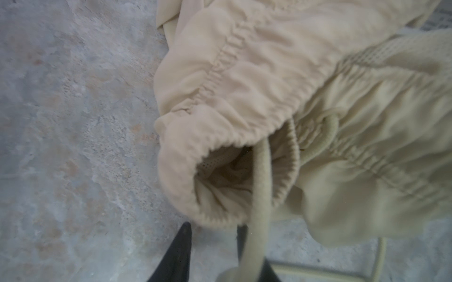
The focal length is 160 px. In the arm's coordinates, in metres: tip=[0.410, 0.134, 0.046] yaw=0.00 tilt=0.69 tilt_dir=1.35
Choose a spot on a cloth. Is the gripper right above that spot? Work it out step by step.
Cloth: pixel (266, 66)
Spot straight below the gripper: (205, 216)
Offset right in the image ~ 0.012 m
Offset up in the image ~ 0.069 m
Image right, in the arm's axes = (cos(yaw), sin(yaw)) = (cos(0.00), sin(0.00)) = (1.000, 0.000)
Image up, in the arm's axes = (-sin(yaw), cos(yaw)) = (0.000, 1.000)
Move = offset right * image right + offset up * image up = 0.012 * (1.000, 0.000) + 0.069 * (0.000, 1.000) = (0.012, 0.069) m
Target = tip + move = (0.410, 0.134) + (0.012, 0.069) = (0.422, 0.203) m
Distance to move = sqrt(0.012**2 + 0.069**2) = 0.070 m
Lined up (within 0.02 m)? 0.070 >= 0.02, so no
